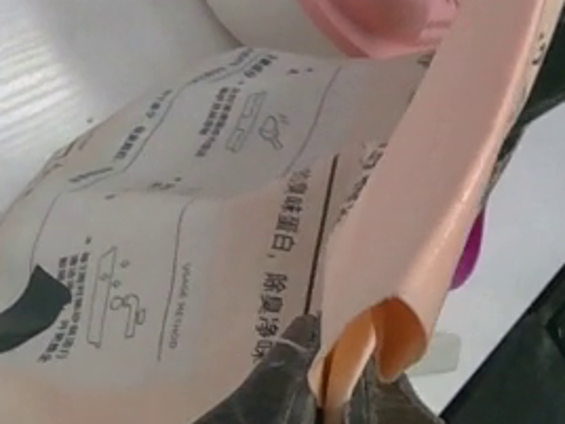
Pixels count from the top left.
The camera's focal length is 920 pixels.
how far between the surface at (395,79) and the surface at (165,178)

Around 0.072 m.

Compare the depth of the surface at (403,45) and the surface at (313,332); which is closer to the camera?

The surface at (313,332) is nearer the lens.

Measure how far the surface at (296,254) and the surface at (403,45) are from each other.

Close to 0.218 m.

Compute the depth of the surface at (296,254) in camera coordinates.

I'd estimate 0.200 m.

Camera distance of the surface at (165,178)?

0.264 m.

Is the surface at (171,127) further away from the camera than the surface at (74,93)?

no

What depth does the camera see the surface at (395,79) at?

Approximately 0.264 m.

